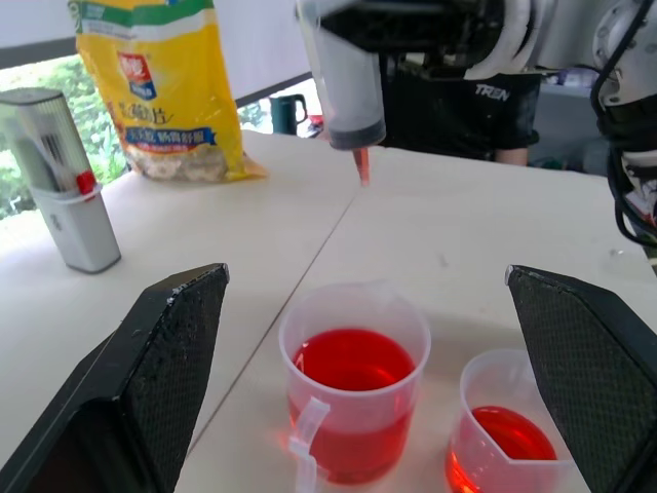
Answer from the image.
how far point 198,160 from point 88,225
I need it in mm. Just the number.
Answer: 208
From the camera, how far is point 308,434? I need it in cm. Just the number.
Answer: 21.4
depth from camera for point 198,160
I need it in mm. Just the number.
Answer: 588
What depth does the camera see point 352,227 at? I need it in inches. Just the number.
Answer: 20.9
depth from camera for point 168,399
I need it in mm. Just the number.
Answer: 68
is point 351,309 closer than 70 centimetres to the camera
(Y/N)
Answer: Y
